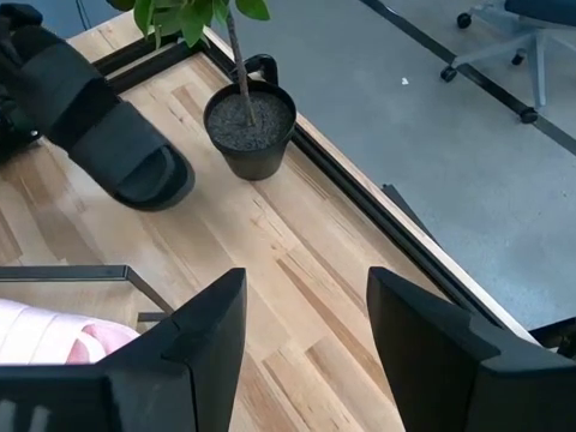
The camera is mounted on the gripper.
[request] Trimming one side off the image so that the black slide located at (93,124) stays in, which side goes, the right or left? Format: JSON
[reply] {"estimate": "right"}
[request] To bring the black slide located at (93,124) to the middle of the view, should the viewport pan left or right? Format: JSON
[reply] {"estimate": "left"}
